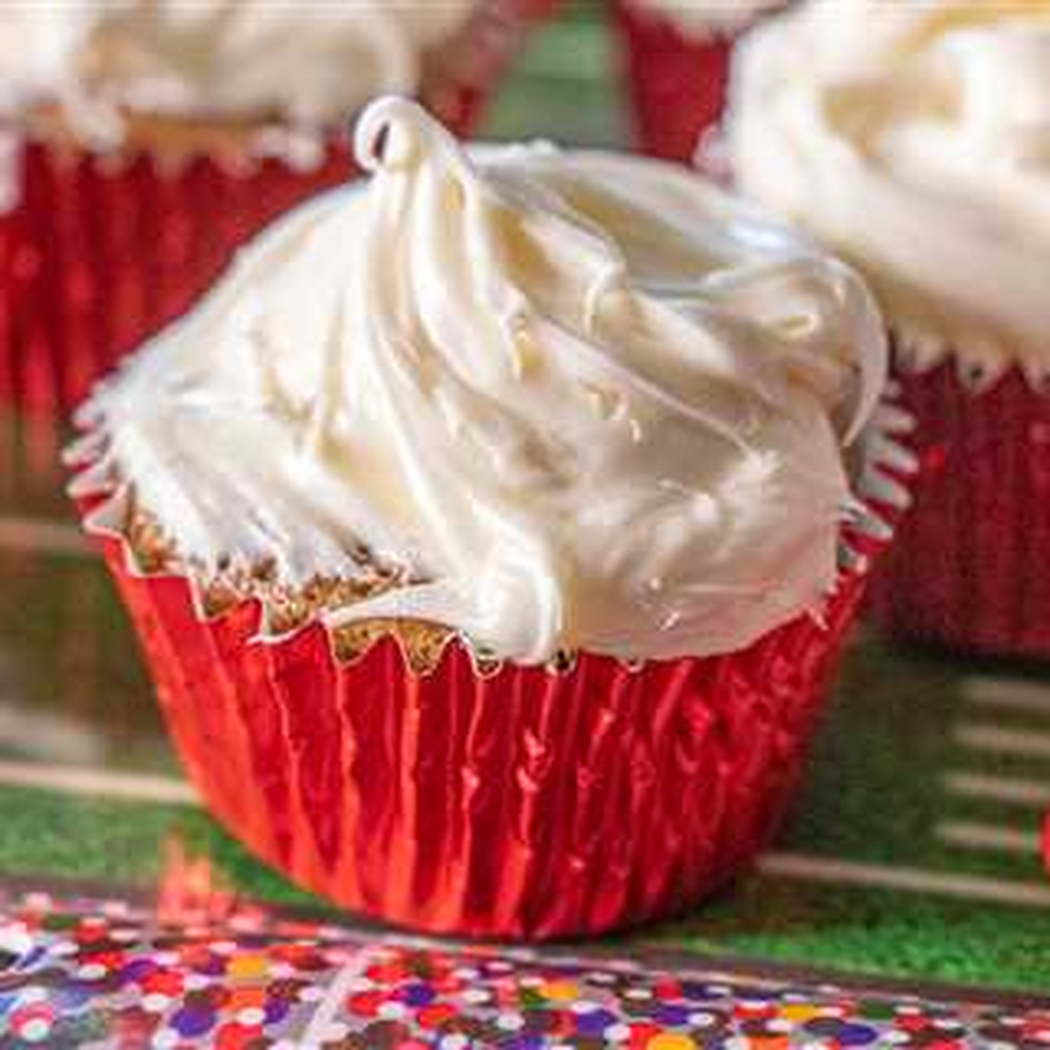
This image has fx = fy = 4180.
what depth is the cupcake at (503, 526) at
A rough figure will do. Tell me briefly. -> The range from the camera to the cupcake at (503, 526) is 0.34 m.
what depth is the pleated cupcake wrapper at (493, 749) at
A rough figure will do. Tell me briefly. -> The range from the camera to the pleated cupcake wrapper at (493, 749) is 0.35 m.
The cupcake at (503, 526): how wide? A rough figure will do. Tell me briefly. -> A grasp on the cupcake at (503, 526) requires a jaw opening of about 0.07 m.
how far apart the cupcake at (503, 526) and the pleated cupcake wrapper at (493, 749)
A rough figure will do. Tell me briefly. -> The distance from the cupcake at (503, 526) to the pleated cupcake wrapper at (493, 749) is 0.02 m.
